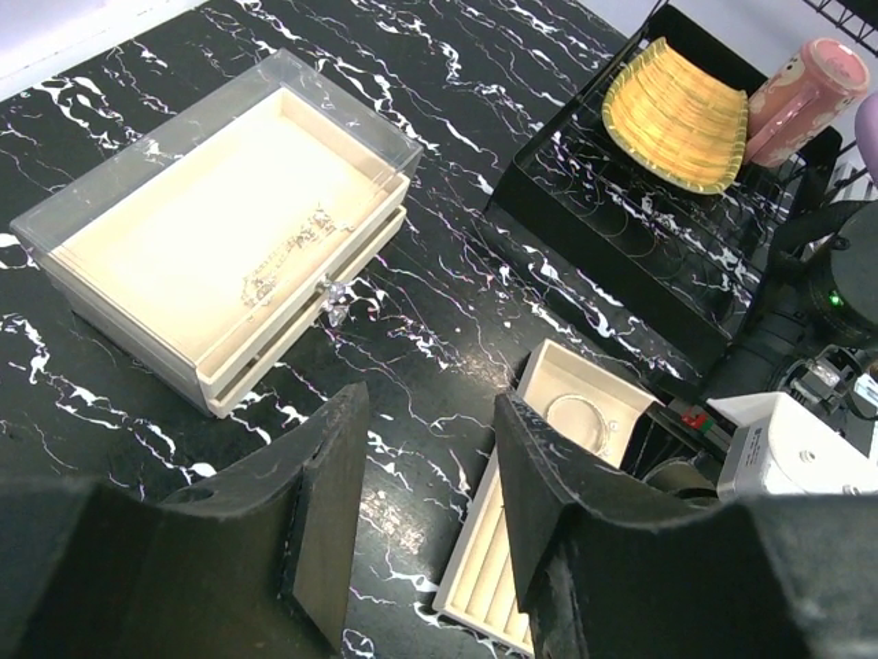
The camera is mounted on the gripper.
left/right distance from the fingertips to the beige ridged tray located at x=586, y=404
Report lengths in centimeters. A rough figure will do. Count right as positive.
13
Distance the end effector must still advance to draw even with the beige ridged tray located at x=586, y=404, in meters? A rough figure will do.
0.18
